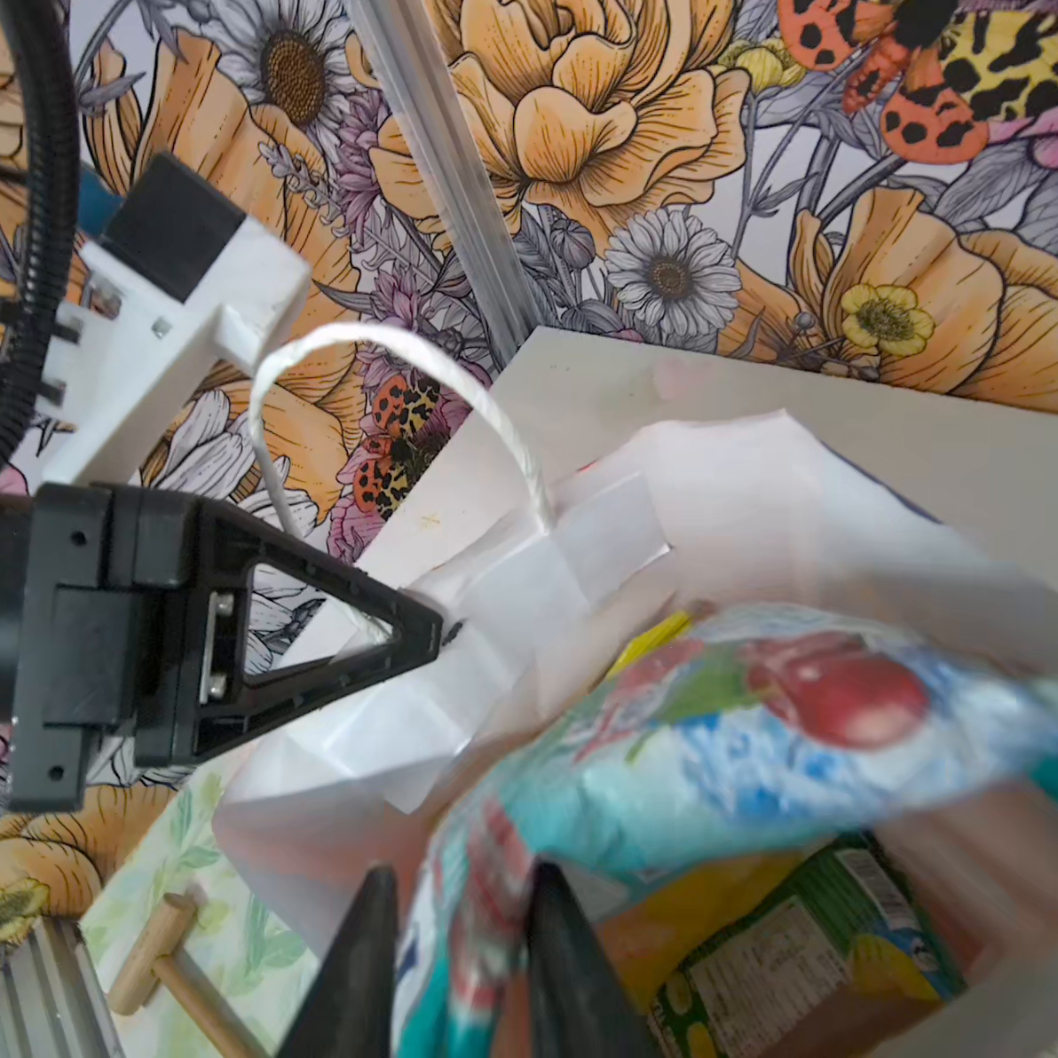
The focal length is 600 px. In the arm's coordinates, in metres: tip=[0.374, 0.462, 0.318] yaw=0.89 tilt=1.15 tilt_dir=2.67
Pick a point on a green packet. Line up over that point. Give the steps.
Green packet: pixel (815, 935)
Where the gripper would land: (453, 899)
Offset right in the picture ≈ 0.061 m
Offset up in the picture ≈ 0.014 m (as if seen from straight overhead; perspective puts the point's pixel below the landing spot)
Picture right, in the arm's axes = (cos(yaw), sin(yaw)) = (cos(0.89), sin(0.89)) = (0.629, 0.777)
Picture up, in the arm's axes = (-sin(yaw), cos(yaw)) = (-0.777, 0.629)
Move = offset right · picture right + offset up · picture up = 0.061 · (0.629, 0.777) + 0.014 · (-0.777, 0.629) = (0.027, 0.056) m
Target = tip + move = (0.374, 0.462) + (0.027, 0.056) = (0.401, 0.518) m
Length of the move = √(0.027² + 0.056²) = 0.062 m
Lined up to begin with (within 0.02 m)? 0.062 ≥ 0.02, so no
